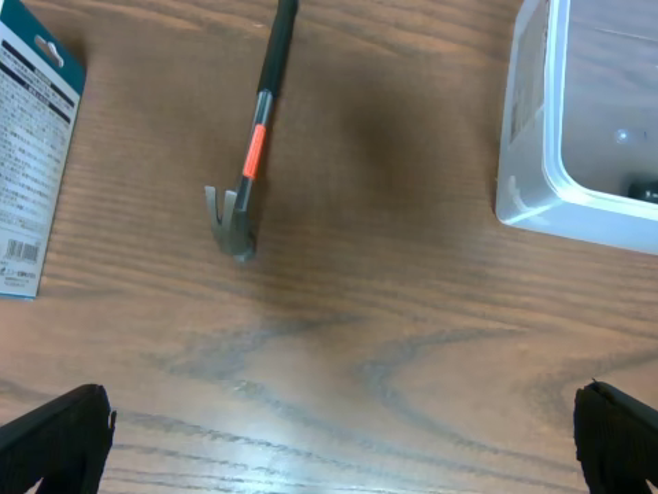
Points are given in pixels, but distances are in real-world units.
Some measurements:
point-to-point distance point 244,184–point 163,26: 140 mm
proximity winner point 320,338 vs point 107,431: Point 107,431
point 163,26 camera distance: 308 mm
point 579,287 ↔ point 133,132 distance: 305 mm
